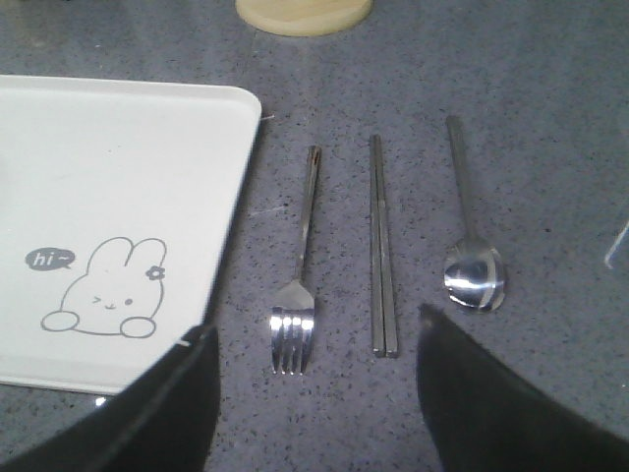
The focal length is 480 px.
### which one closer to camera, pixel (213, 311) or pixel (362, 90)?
pixel (213, 311)

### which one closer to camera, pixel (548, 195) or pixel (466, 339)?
pixel (466, 339)

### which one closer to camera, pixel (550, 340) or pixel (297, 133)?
pixel (550, 340)

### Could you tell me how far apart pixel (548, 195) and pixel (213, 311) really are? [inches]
10

